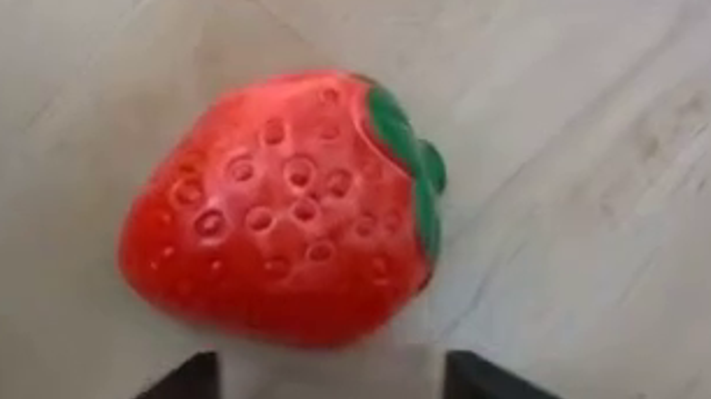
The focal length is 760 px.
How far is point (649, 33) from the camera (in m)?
0.124
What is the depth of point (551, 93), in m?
0.122
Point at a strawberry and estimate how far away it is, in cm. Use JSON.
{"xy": [279, 230], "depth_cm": 9.8}
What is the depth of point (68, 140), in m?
0.117
